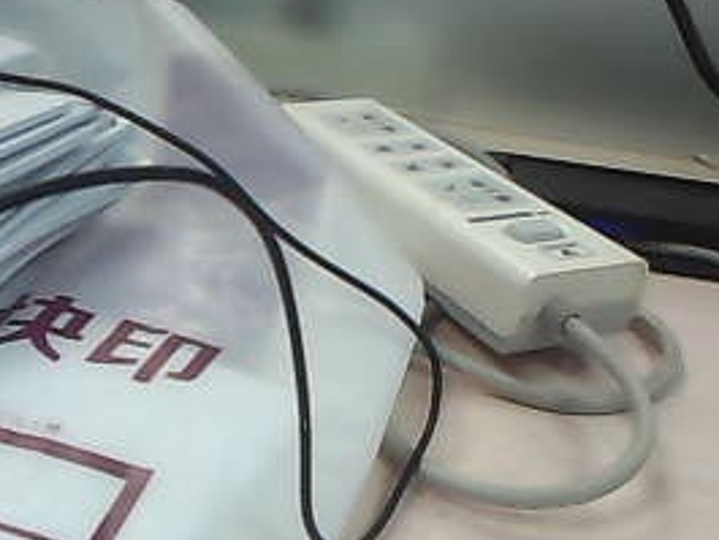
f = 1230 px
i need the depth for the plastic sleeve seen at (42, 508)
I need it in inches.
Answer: roughly 12.0in
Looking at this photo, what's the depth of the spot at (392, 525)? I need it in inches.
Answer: roughly 14.2in
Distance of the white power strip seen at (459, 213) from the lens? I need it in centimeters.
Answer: roughly 46.4cm
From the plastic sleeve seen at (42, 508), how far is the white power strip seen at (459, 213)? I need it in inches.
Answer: roughly 8.4in
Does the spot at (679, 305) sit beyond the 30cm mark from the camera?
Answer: yep
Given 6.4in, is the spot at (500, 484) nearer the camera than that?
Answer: nope
